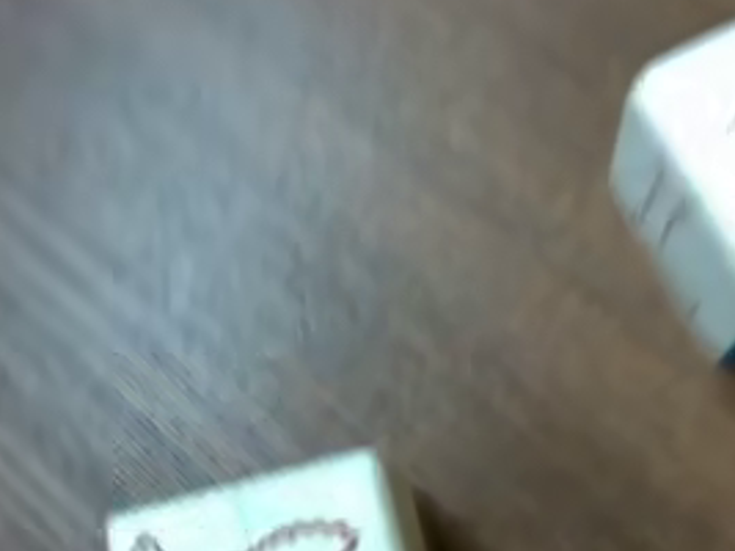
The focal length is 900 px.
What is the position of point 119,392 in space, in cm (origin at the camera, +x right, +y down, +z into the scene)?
(-3.5, 1.7, 13.2)

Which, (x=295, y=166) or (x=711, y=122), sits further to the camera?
(x=295, y=166)

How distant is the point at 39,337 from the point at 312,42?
0.062 meters

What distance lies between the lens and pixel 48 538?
127 millimetres

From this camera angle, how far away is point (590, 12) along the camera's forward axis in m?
0.141

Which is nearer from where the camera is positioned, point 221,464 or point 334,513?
point 334,513

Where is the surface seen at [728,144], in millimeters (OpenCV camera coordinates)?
(41, -15, 97)

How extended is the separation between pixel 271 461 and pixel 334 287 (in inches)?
1.04

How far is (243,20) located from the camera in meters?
0.150

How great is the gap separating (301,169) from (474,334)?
3.8 cm

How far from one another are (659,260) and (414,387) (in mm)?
39

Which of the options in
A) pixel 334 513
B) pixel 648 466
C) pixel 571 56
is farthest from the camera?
pixel 571 56

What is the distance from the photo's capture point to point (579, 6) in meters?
0.142

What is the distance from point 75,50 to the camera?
15.4cm

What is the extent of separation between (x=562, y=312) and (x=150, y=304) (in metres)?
0.061

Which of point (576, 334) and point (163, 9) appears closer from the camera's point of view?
point (576, 334)

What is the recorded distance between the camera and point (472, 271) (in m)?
0.130

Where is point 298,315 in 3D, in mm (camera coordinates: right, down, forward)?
(-10, 6, 132)

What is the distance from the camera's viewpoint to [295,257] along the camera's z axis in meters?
0.135

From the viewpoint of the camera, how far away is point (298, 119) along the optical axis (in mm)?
143

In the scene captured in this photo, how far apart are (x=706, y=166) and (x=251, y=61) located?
0.257 feet

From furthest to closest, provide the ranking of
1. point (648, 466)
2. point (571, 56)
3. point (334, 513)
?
point (571, 56)
point (648, 466)
point (334, 513)

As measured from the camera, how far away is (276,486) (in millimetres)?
93
